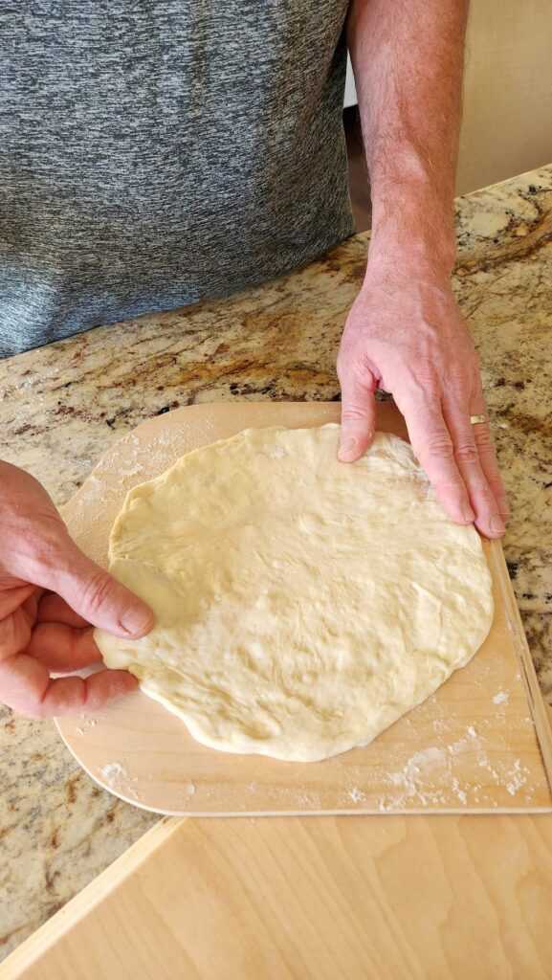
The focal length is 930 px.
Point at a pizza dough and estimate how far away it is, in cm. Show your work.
Location: (298, 592)
Edge pixels: (112, 571), (491, 595)
Apparent span = √((491 - 112)² + (595 - 571)²) = 380 px
Physical span ≈ 27.0 cm
Distance from the camera = focal length × physical span / apparent span = 930 × 27.0 / 380 = 66.1 cm
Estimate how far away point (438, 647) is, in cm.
63.7
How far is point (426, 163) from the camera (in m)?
0.773
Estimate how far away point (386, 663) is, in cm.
63.3
